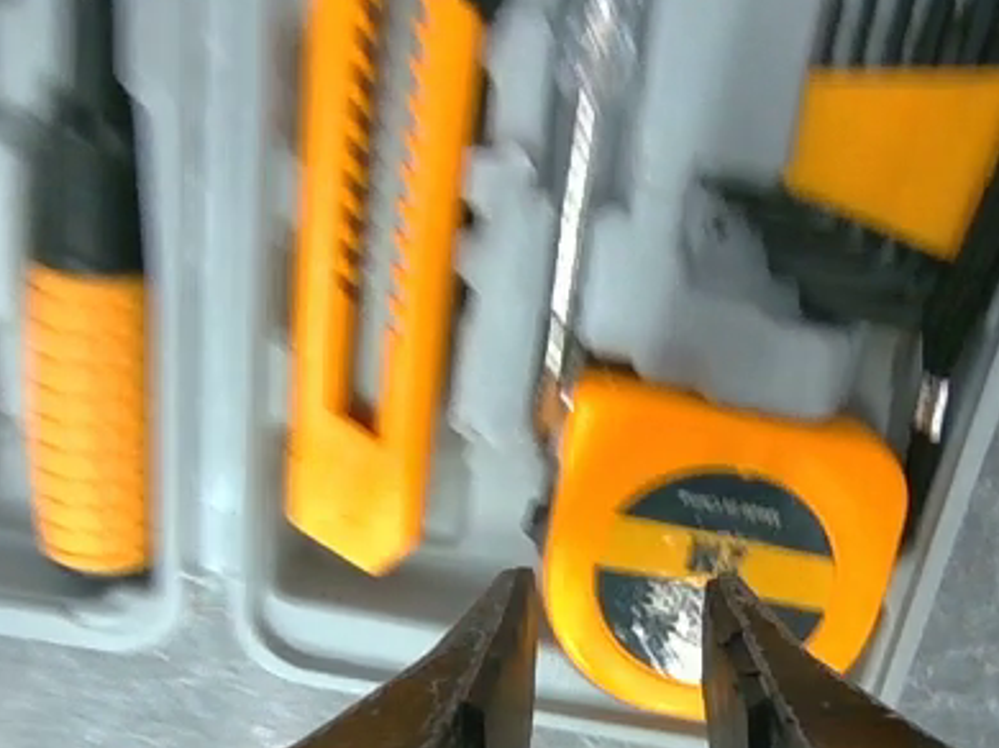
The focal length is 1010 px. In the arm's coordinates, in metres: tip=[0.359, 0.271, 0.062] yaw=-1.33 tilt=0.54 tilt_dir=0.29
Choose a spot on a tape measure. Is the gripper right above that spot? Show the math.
Tape measure: at (682, 487)
Where the gripper would land: (620, 543)
Error right in the image ≈ 0.010 m
Error up in the image ≈ 0.010 m
Image right, in the arm's axes = (cos(yaw), sin(yaw)) = (cos(-1.33), sin(-1.33)) = (0.238, -0.971)
Image up, in the arm's axes = (-sin(yaw), cos(yaw)) = (0.971, 0.238)
Move = error right * image right + error up * image up = 0.010 * (0.238, -0.971) + 0.010 * (0.971, 0.238) = (0.012, -0.007) m
Target = tip + move = (0.359, 0.271) + (0.012, -0.007) = (0.371, 0.264) m
Distance to move = sqrt(0.012^2 + (-0.007)^2) = 0.014 m
Lined up (within 0.02 m)? 0.014 < 0.02, so yes
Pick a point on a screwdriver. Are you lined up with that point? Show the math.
Screwdriver: at (85, 275)
Where the gripper would land: (620, 543)
Error right in the image ≈ -0.085 m
Error up in the image ≈ 0.045 m
Image right, in the arm's axes = (cos(yaw), sin(yaw)) = (cos(-1.33), sin(-1.33)) = (0.238, -0.971)
Image up, in the arm's axes = (-sin(yaw), cos(yaw)) = (0.971, 0.238)
Move = error right * image right + error up * image up = -0.085 * (0.238, -0.971) + 0.045 * (0.971, 0.238) = (0.023, 0.093) m
Target = tip + move = (0.359, 0.271) + (0.023, 0.093) = (0.382, 0.364) m
Distance to move = sqrt(0.023^2 + 0.093^2) = 0.096 m
Lined up (within 0.02 m)? 0.096 >= 0.02, so no
